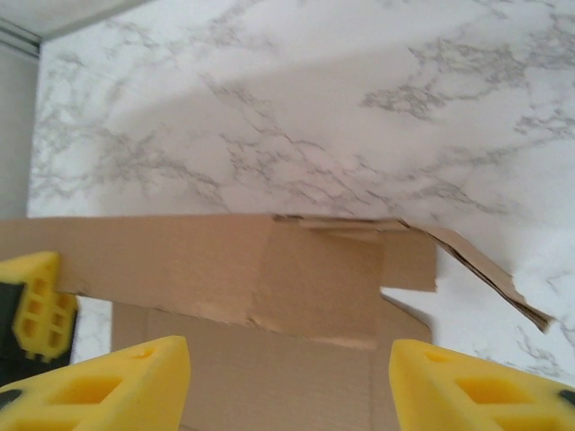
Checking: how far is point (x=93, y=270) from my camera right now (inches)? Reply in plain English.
Along the camera's viewing axis, point (x=93, y=270) is 7.7 inches out.
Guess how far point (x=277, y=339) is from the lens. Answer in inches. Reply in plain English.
Judging by eye, point (x=277, y=339) is 12.8 inches from the camera.
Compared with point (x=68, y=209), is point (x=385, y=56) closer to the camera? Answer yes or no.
Yes
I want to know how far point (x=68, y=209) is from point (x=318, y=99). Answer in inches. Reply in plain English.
Measured point to point, point (x=68, y=209) and point (x=318, y=99) are 15.9 inches apart.
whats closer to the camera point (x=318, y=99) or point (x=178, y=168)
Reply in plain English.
Of point (x=318, y=99) and point (x=178, y=168), nearest the camera position is point (x=318, y=99).
